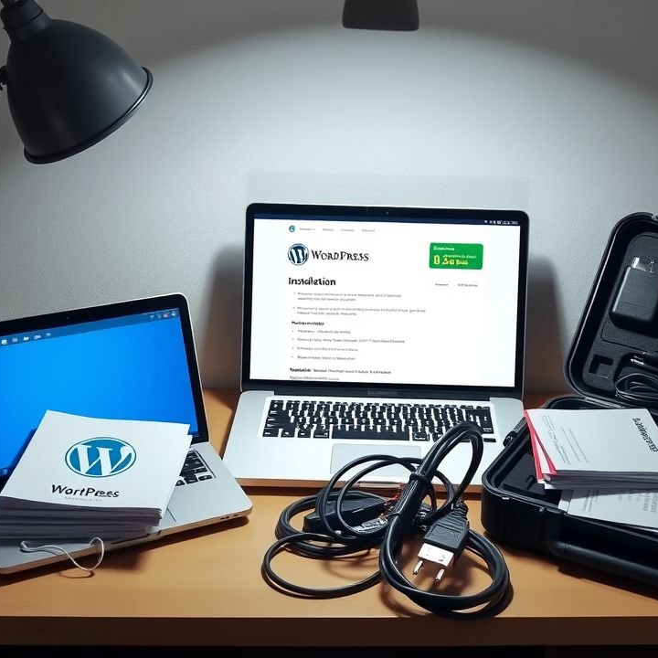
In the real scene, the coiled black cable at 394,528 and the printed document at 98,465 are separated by 0.34 m, point to point.
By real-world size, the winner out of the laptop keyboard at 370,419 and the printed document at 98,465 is the laptop keyboard.
